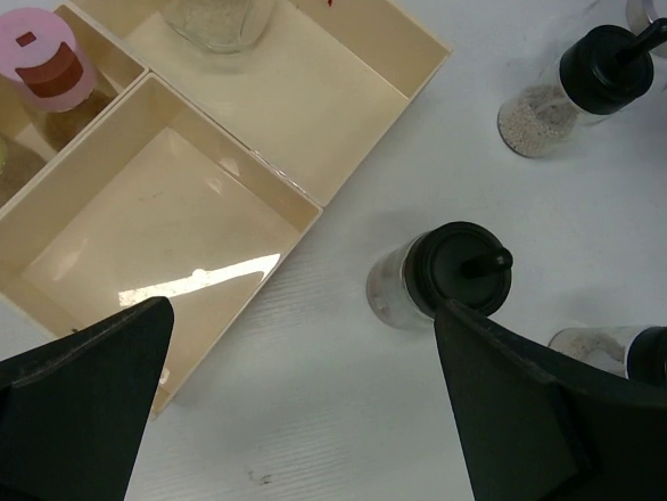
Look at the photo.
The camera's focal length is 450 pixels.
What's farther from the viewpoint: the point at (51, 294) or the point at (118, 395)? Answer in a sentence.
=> That would be the point at (51, 294).
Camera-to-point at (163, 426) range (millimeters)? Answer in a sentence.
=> The point at (163, 426) sits about 312 millimetres away.
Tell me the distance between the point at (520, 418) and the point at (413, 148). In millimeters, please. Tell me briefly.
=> 341 millimetres or so.
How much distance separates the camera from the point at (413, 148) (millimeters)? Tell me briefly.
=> 401 millimetres, roughly.
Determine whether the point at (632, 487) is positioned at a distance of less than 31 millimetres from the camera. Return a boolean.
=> false
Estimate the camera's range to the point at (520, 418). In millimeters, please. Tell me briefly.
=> Roughly 86 millimetres.
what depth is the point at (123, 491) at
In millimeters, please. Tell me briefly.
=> Approximately 114 millimetres.
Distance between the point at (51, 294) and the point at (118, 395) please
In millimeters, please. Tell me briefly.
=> Around 251 millimetres.
